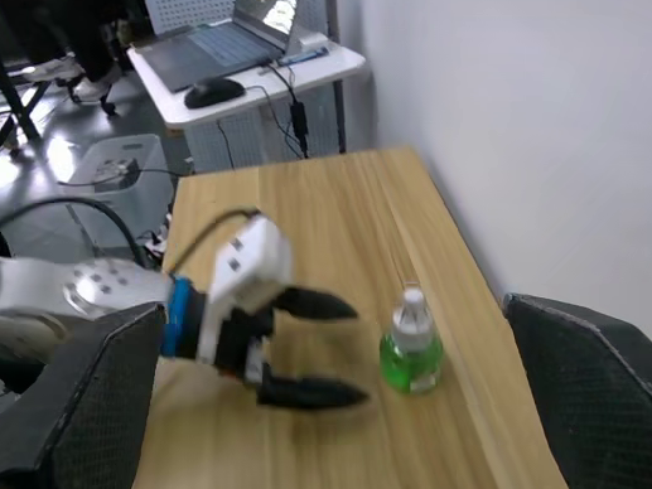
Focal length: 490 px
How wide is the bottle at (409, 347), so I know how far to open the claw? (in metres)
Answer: approx. 0.040 metres
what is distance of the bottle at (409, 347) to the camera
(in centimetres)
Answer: approx. 32.7 centimetres
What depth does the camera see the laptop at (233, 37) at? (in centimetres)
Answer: approx. 110.7 centimetres
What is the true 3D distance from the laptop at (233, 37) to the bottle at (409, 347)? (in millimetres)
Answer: approx. 995 millimetres
